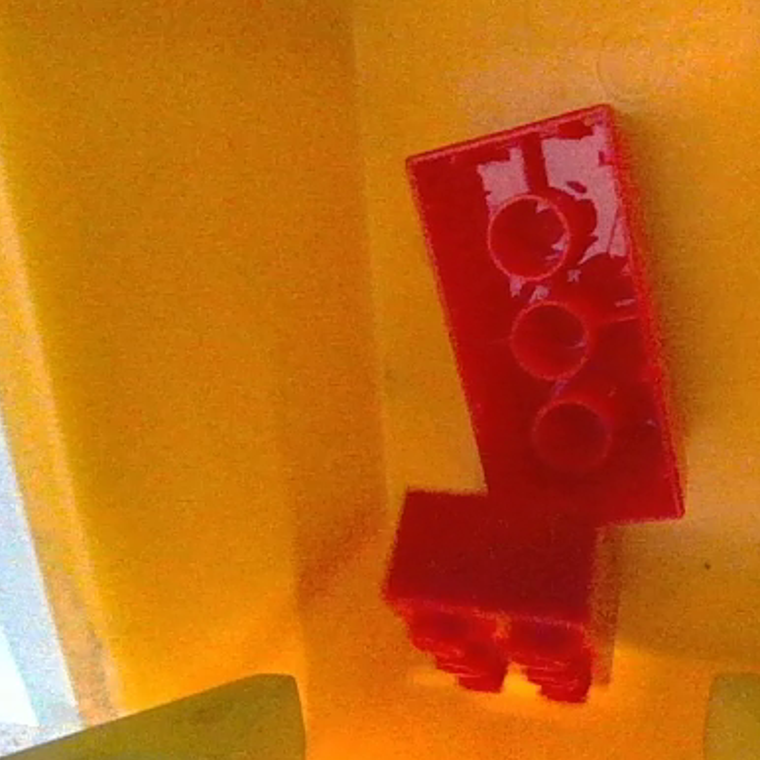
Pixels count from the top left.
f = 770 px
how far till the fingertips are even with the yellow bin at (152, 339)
0.021 m
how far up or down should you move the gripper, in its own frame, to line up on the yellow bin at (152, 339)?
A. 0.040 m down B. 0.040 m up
B
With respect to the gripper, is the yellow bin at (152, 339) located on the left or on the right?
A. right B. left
B
